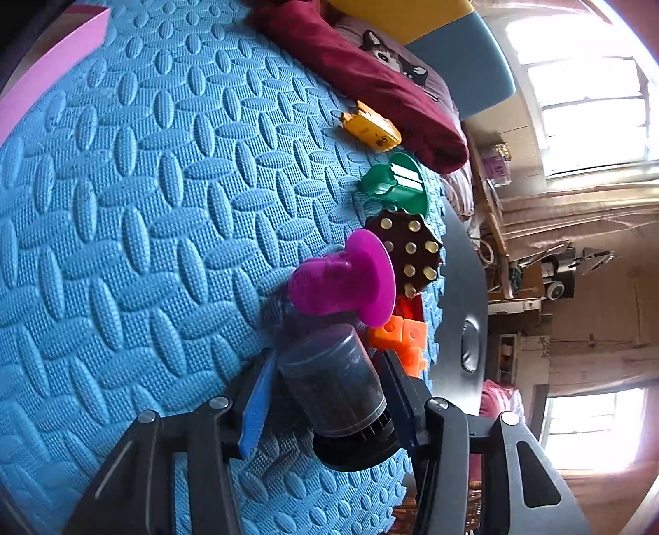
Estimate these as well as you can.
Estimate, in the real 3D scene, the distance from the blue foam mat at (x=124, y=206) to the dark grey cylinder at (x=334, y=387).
About 124mm.
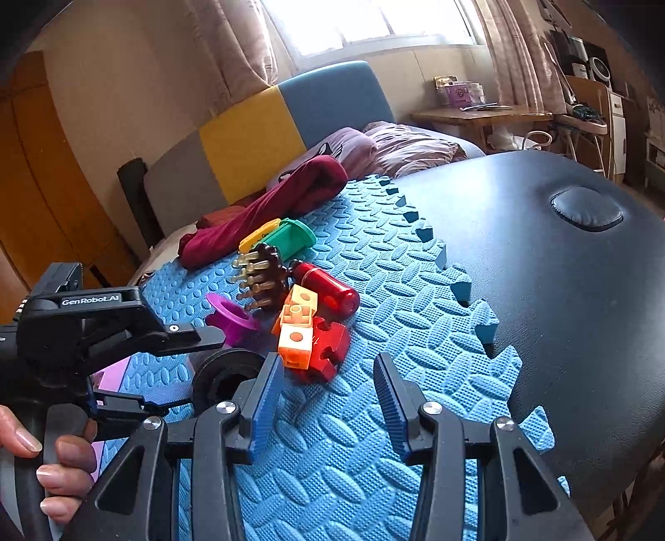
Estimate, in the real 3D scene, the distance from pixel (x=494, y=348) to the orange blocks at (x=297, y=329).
About 138mm.
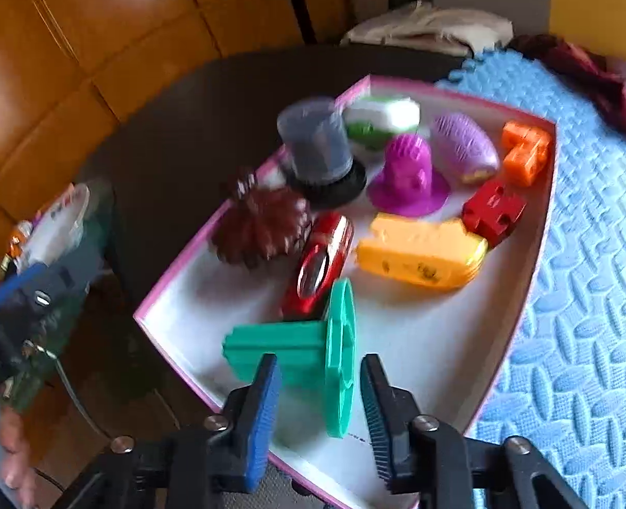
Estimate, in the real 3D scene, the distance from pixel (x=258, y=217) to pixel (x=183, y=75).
About 797mm.
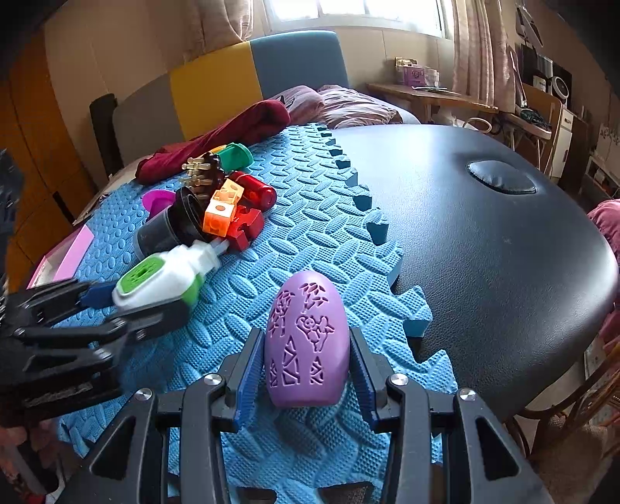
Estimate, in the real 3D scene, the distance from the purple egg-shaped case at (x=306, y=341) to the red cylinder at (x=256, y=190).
About 161mm.
